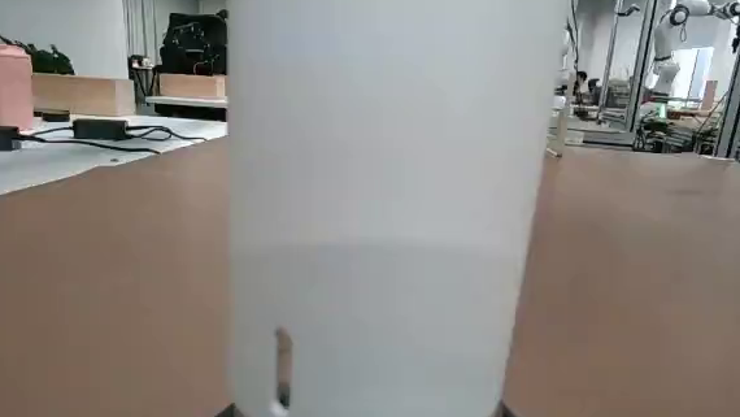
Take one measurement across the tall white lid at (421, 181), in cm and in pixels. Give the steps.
Real size ≈ 5.7 cm
Opposite edges: (230, 179), (538, 183)
Size in pixels = √((538 − 230)² + (183 − 179)²) = 308 px
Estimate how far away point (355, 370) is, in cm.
9.1
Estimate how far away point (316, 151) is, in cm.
8.2
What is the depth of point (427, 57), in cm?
7.7
